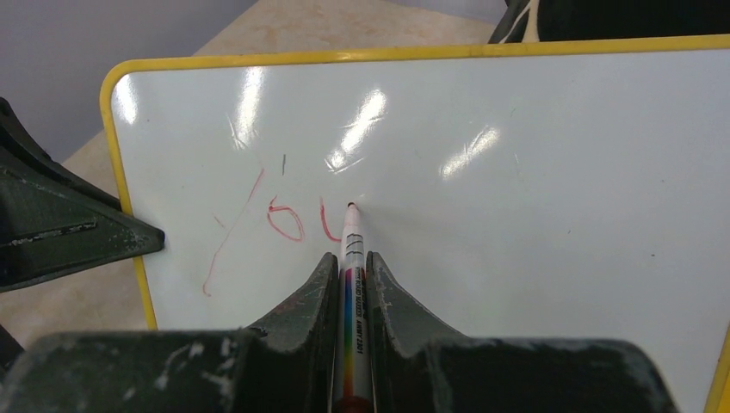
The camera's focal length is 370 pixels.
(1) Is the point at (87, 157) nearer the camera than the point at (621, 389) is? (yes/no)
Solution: no
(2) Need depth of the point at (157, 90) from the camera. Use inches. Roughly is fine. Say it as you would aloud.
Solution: eight inches
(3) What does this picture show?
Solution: A black gripper holds a white pen against a glossy white board with a yellow edge, where some red marks have been drawn.
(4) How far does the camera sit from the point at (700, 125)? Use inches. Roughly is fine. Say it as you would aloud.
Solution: seven inches
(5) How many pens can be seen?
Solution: There is one pen.
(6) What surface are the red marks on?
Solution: They are on a glossy white board.
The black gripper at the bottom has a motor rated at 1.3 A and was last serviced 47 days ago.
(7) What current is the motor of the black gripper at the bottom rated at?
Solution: 1.3 A
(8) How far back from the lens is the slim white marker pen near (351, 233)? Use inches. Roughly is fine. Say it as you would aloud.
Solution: seven inches
